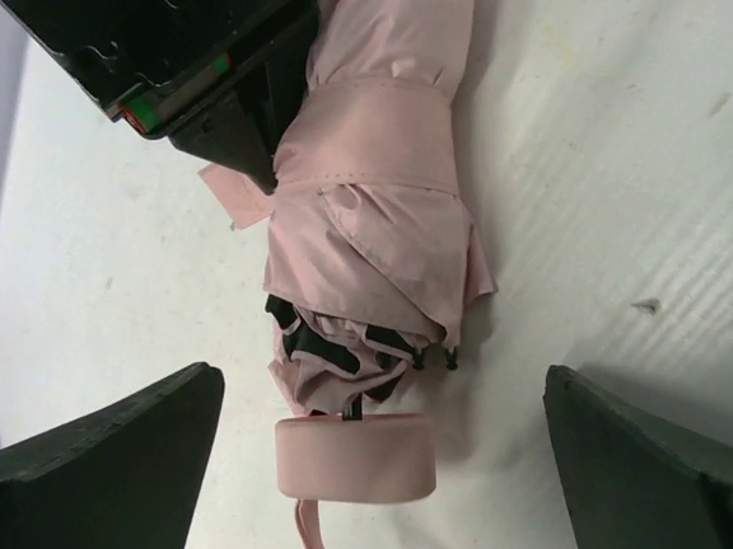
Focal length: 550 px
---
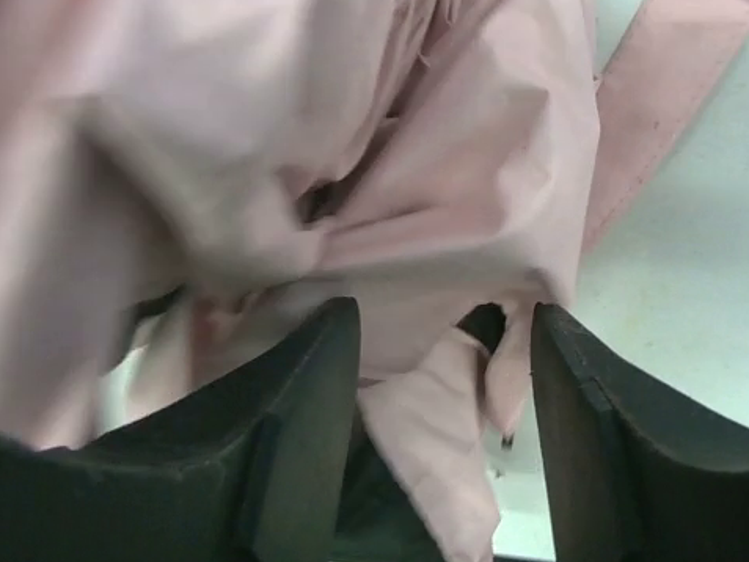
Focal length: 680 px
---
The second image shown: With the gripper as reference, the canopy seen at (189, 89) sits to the left.
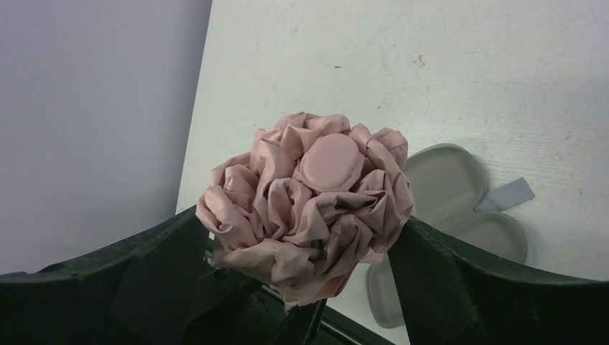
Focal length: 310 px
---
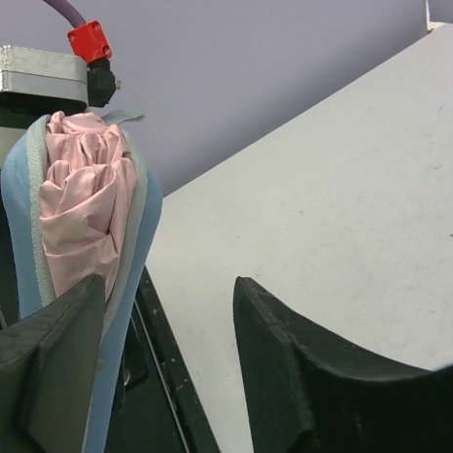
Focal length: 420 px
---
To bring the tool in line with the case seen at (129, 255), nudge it left.
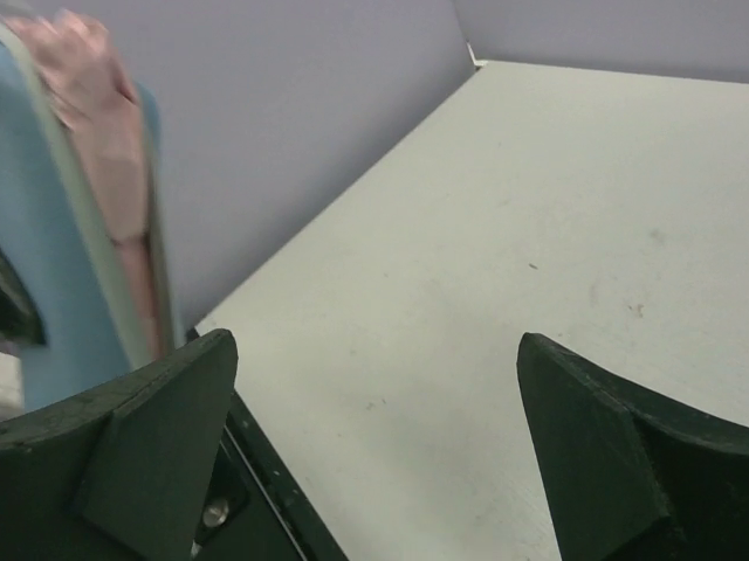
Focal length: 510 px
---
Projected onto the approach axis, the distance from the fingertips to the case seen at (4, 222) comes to 1.7 in.
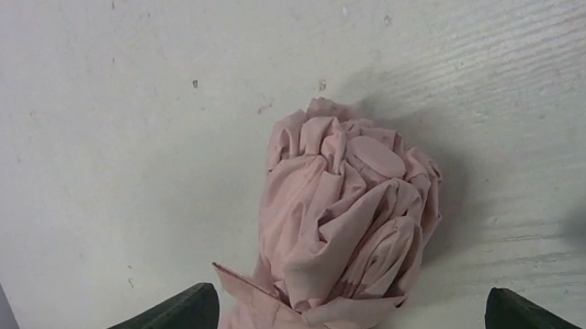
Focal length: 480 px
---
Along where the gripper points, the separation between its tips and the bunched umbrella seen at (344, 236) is 0.7 in.
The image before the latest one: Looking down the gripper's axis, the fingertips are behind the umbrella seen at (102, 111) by 2.2 in.
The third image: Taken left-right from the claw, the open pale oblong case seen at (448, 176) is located 6.7 in right.
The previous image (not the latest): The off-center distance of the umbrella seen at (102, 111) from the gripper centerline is 3.3 in left.
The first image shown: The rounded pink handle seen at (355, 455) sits 1.0 in from the gripper's fingertips.
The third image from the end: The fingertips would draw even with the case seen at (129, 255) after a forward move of 0.5 in.
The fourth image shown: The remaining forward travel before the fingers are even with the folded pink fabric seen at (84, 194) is 0.6 in.
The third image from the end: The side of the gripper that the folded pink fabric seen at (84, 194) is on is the left.
